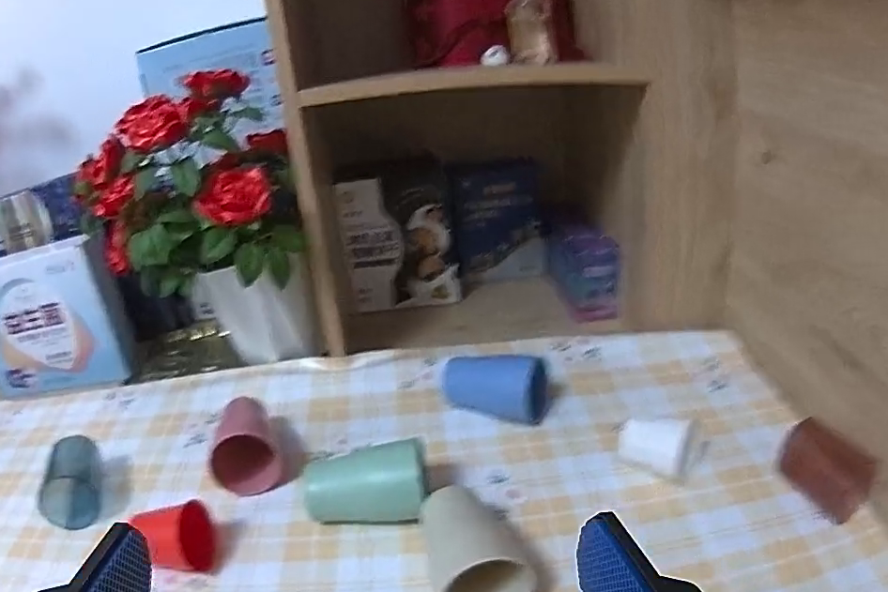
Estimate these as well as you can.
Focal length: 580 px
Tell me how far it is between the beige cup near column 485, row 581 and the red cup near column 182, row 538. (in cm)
roughly 25.7 cm
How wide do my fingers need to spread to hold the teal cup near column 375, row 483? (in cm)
6.5 cm wide.
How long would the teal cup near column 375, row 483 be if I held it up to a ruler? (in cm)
It comes to about 10.7 cm.
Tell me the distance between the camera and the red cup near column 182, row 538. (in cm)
47.5 cm.
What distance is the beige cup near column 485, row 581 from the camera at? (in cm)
Depth: 42.3 cm.
